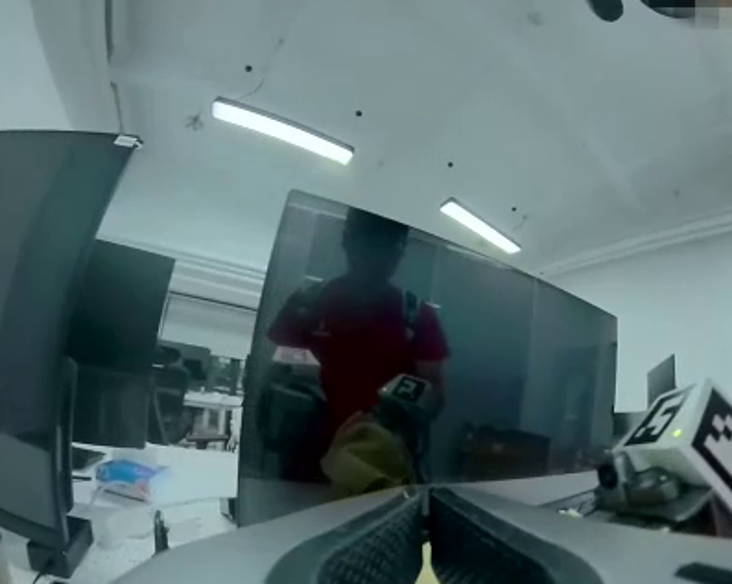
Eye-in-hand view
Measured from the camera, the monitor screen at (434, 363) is 30 centimetres away.
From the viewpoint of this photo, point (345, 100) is 249 centimetres away.
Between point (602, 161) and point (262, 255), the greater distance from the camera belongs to point (262, 255).
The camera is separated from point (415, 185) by 328 centimetres.
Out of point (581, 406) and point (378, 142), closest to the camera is point (581, 406).
